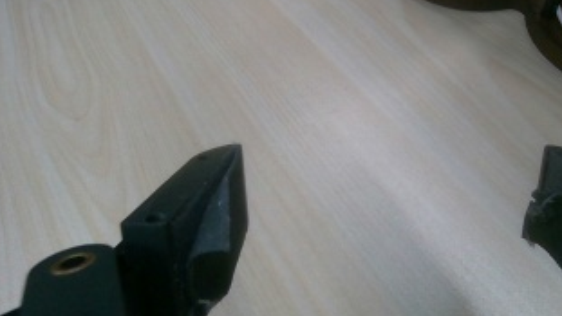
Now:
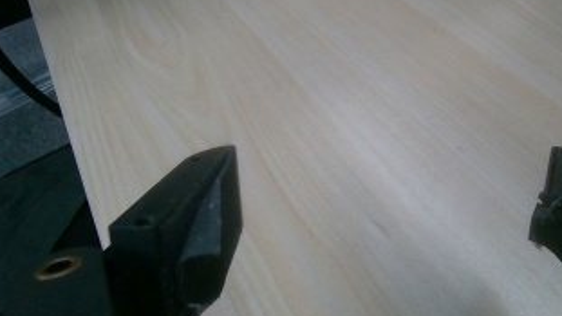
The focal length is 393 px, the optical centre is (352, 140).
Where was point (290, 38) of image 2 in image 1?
[201, 91]
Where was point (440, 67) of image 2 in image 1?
[344, 132]
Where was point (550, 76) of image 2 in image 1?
[450, 148]
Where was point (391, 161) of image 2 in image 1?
[279, 239]
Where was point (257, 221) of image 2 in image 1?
hidden
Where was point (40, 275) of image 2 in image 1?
on the gripper
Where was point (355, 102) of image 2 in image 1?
[254, 168]
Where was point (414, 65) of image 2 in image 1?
[319, 129]
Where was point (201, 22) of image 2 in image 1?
[115, 67]
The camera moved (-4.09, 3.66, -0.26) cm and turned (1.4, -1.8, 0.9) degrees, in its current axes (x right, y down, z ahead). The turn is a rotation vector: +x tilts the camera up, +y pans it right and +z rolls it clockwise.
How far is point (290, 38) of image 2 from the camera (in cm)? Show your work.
Match in image 1: (201, 91)
Lens distortion: small
Corrected for the turn = (201, 91) rotated by (-1.4, 1.8, -0.9) degrees = (215, 103)
Disparity in x = 215 − 290 = -75 px
Pixels from centre = 215 − 352 = -137 px
Depth = (focal length × move right − pixels from centre × move ahead) ÷ disparity = (393 × (-4.09) − (-137) × (-0.26)) ÷ (-75) = (-1607.37 − 35.62) ÷ (-75) = -1642.99 ÷ (-75) = 21.9 cm
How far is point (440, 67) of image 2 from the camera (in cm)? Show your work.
Match in image 1: (344, 132)
Lens distortion: small
Corrected for the turn = (344, 132) rotated by (-1.4, 1.8, -0.9) degrees = (356, 142)
Disparity in x = 356 − 440 = -84 px
Pixels from centre = 356 − 352 = 4 px
Depth = (focal length × move right − pixels from centre × move ahead) ÷ disparity = (393 × (-4.09) − 4 × (-0.26)) ÷ (-84) = (-1607.37 − (-1.04)) ÷ (-84) = -1606.33 ÷ (-84) = 19.1 cm
